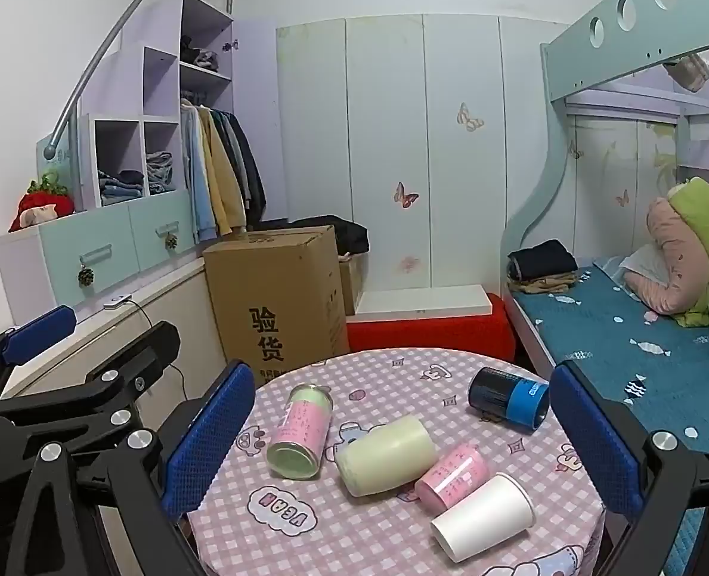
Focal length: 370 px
I'd like to know the distance between the spot at pixel (460, 502) and the spot at pixel (254, 265). (Unit: meters)
Approximately 1.08 m

I'd like to know the distance between the spot at pixel (115, 149) and the spot at pixel (658, 86). (Unit: meters)
Approximately 2.67 m

I'd like to know the distance between the spot at pixel (197, 264) and the spot at pixel (236, 225). (Unit: meters)
Approximately 0.26 m

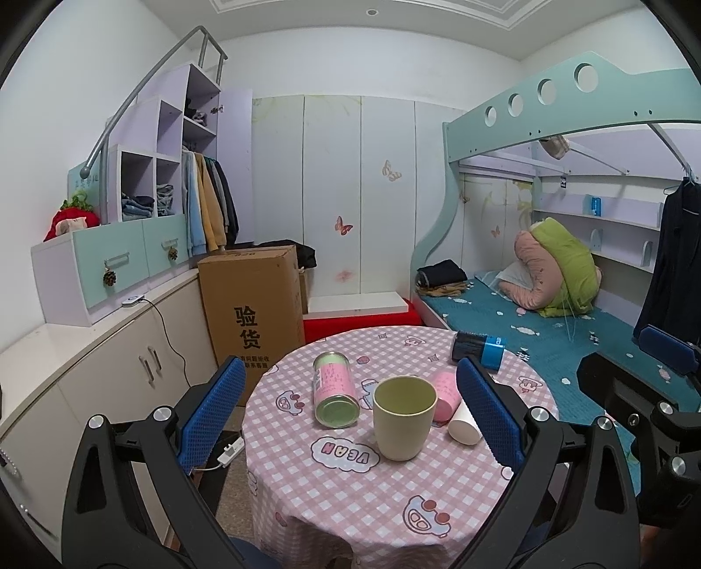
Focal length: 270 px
I'd like to know the distance between the spot at pixel (416, 237) and the spot at pixel (149, 159). (Unit: meters)
Approximately 1.74 m

I'd like to know the distance between the spot at pixel (456, 155) and the spot at pixel (235, 255). (Unit: meters)
Approximately 1.52 m

I'd like to know the distance between the spot at pixel (471, 238) and the spot at pixel (455, 229). (Unit: meters)
Approximately 0.16 m

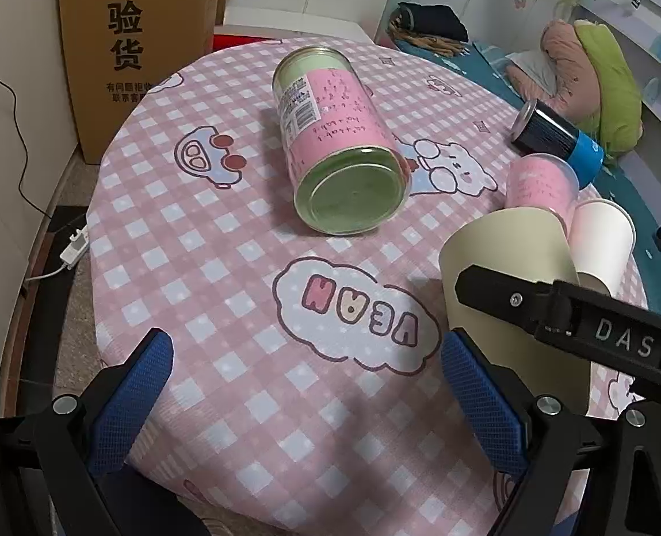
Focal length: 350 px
I'd like to know the distance between the spot at pixel (433, 349) and the spot at pixel (556, 169). (Unit: meters)
Approximately 0.18 m

I'd like to know the distance between the spot at pixel (27, 251) and the spot at pixel (53, 165). (Unit: meters)
Approximately 0.29 m

I'd like to know the distance between the spot at pixel (177, 41) and the spot at pixel (425, 185). (Unit: meters)
Approximately 0.88 m

